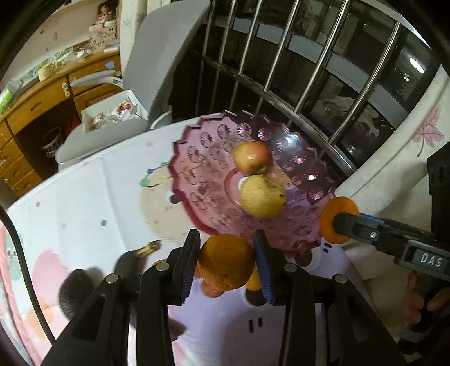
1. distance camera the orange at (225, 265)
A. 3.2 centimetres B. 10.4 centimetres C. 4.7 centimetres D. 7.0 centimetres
B
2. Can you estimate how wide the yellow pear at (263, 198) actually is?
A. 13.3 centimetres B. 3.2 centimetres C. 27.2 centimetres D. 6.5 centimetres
D
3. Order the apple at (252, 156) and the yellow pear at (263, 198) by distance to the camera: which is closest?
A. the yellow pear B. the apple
A
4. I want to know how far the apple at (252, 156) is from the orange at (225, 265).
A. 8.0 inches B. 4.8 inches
A
